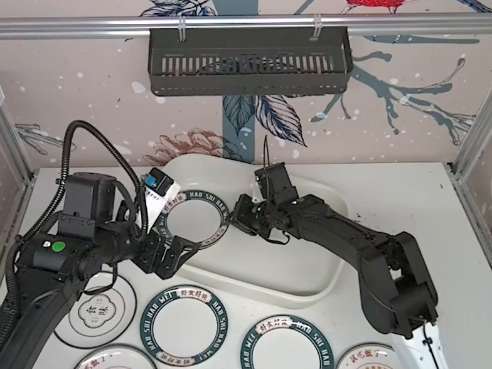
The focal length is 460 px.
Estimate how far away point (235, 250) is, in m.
1.030
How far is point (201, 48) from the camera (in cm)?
94.7
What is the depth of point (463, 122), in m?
1.171
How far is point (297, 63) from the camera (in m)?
1.080
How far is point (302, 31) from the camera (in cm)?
94.3
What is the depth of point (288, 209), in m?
0.836
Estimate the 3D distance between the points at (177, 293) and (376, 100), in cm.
67.0
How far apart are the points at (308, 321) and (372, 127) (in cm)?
55.0
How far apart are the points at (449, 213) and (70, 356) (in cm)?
94.9
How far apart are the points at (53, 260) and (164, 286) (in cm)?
49.3
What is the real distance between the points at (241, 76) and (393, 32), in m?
0.342
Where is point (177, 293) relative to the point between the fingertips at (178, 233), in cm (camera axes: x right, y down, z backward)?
-2.0, 14.1, -21.0
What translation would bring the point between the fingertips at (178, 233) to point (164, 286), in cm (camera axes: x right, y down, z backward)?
-5.1, 13.0, -23.0
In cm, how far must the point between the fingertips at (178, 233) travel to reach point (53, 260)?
27.5
